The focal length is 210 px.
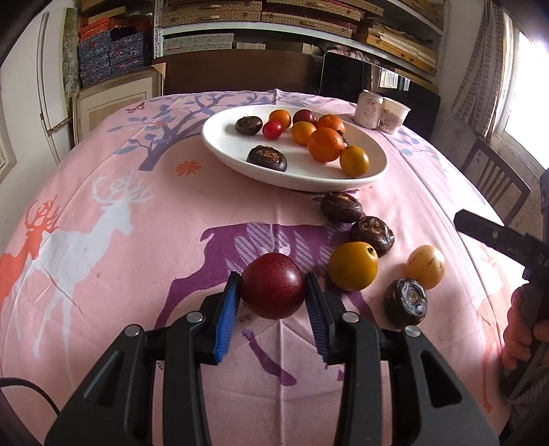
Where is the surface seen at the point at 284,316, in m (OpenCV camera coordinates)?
(0.007, 0.050, 0.107)

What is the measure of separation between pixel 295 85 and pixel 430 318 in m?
1.207

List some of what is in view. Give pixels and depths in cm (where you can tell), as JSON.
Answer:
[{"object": "dark red plum", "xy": [273, 290], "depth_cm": 10.1}, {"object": "white plate", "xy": [220, 146]}]

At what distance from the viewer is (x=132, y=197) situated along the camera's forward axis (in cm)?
19.0

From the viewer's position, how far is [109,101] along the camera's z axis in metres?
0.757

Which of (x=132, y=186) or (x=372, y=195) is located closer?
(x=132, y=186)

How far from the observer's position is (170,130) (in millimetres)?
310

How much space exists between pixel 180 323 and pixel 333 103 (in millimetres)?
641

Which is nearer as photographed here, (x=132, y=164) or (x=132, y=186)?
(x=132, y=186)

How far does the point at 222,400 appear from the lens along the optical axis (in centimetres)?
8.8

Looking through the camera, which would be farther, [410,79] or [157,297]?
[410,79]

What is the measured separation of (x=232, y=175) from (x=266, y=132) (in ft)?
0.321

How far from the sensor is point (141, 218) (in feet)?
0.569

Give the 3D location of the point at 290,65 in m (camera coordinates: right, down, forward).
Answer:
(0.105, -0.868, 0.900)

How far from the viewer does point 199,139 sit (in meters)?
0.283

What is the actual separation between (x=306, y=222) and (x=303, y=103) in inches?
16.98

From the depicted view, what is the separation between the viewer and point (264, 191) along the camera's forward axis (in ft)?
0.710

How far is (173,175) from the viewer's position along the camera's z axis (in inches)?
8.73
